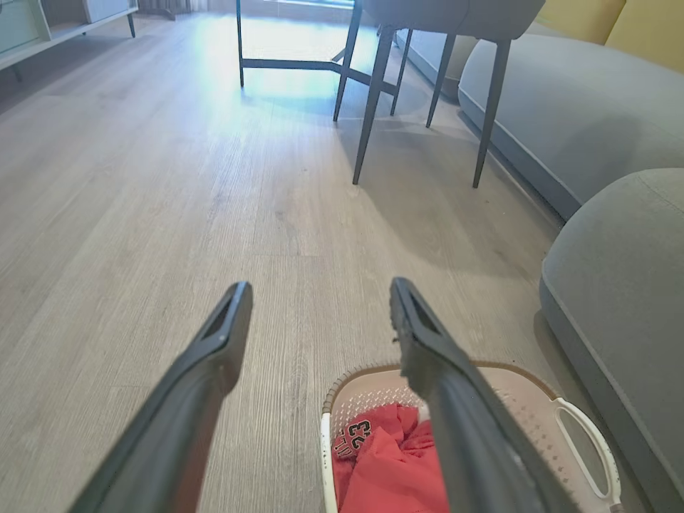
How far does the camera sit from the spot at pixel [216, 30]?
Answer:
2270 mm.
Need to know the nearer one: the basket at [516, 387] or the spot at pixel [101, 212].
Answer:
The basket at [516, 387].
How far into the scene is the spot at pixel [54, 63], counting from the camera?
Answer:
1555 mm.
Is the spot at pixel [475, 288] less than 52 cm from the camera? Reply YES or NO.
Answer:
NO.
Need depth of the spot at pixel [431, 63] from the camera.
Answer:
1781 mm.
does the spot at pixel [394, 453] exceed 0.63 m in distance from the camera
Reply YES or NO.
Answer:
NO.
